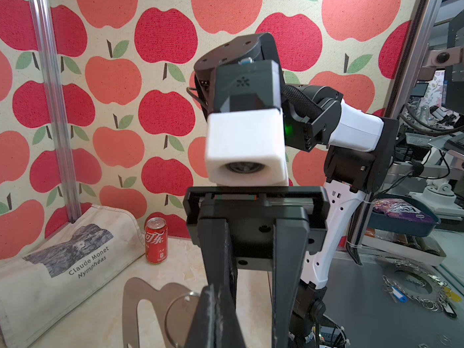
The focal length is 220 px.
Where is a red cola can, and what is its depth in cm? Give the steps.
Position in the image: (156, 228)
Edges: (155, 217), (157, 263)
Span in the image = √((157 − 155)² + (263 − 217)²) = 46 px
Actual span ≈ 12.6 cm
Distance = focal length × actual span ÷ span in the image = 220 × 12.6 ÷ 46 = 60.3 cm
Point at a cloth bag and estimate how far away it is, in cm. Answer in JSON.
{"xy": [32, 286], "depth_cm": 47.2}
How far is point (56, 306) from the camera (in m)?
0.49
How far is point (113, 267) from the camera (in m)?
0.61
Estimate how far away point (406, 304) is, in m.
0.59
